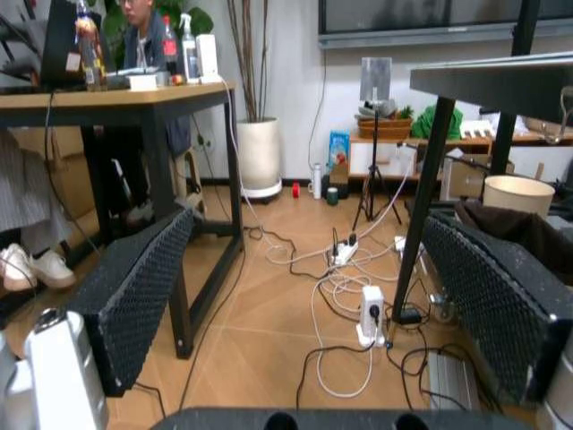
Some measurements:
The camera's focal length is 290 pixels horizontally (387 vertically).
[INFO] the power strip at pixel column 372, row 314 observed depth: 1.07m
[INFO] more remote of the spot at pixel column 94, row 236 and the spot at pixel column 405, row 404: the spot at pixel column 94, row 236
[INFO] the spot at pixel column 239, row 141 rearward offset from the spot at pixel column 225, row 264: 0.74m
